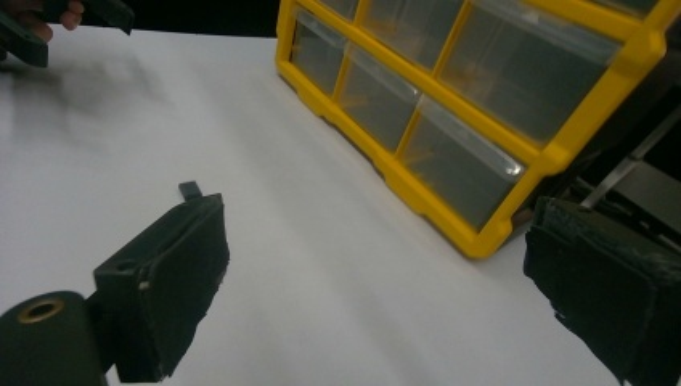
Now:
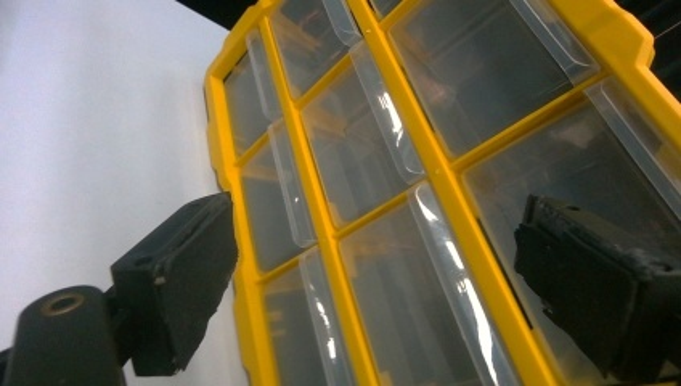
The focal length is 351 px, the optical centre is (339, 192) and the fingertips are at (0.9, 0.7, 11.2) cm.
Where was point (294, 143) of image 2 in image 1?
[371, 48]
